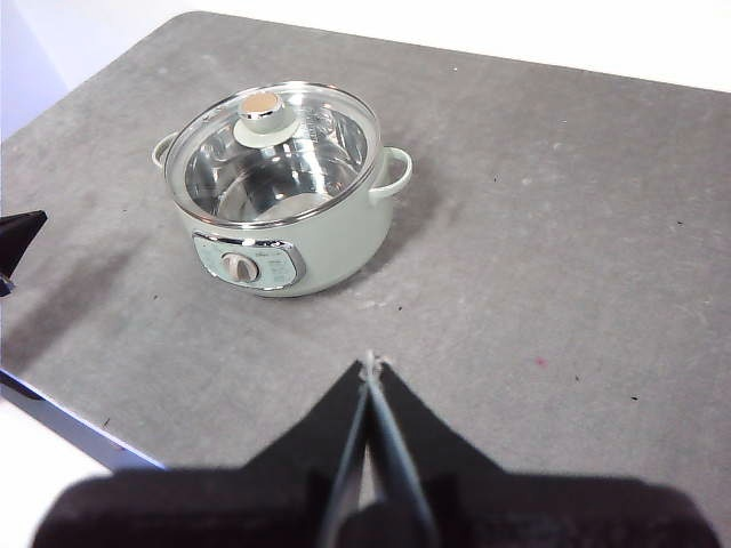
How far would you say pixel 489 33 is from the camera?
0.833 meters

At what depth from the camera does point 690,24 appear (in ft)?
2.252

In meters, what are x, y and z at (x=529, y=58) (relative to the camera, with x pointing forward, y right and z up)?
(0.834, 0.249, 0.345)

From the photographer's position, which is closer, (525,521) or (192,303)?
(525,521)

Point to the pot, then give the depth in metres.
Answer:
(280, 200), 0.663 metres

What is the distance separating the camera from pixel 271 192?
65.5 cm

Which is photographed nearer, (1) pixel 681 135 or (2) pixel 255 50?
(1) pixel 681 135

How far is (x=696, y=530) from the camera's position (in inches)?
2.16

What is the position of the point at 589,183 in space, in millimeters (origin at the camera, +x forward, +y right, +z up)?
(655, 273, 113)

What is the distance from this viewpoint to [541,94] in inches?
30.54

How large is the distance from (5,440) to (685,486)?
2.138 feet

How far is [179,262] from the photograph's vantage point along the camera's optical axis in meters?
0.650

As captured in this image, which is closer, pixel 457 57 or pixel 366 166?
pixel 366 166

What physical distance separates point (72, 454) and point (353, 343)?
30.0 centimetres

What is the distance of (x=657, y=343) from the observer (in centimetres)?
51.6

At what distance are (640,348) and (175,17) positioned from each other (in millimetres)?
1042

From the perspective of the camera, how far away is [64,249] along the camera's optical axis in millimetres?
685

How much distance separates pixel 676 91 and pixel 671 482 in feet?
1.854

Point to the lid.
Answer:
(275, 150)
